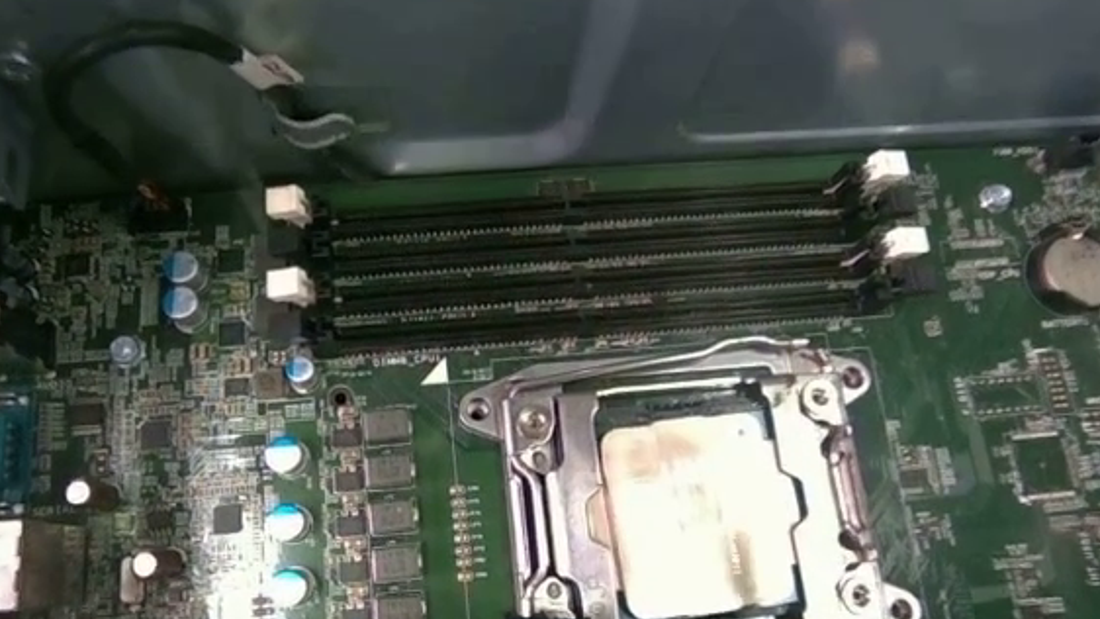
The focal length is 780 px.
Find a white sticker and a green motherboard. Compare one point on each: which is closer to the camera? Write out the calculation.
White sticker: pixel (267, 71), depth ≈ 16.0 cm
Green motherboard: pixel (995, 416), depth ≈ 19.7 cm
Depths: 16.0 < 19.7
Closer to the camera: white sticker
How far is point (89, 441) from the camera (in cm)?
18.1
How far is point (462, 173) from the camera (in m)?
0.206
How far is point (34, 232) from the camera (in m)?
0.194
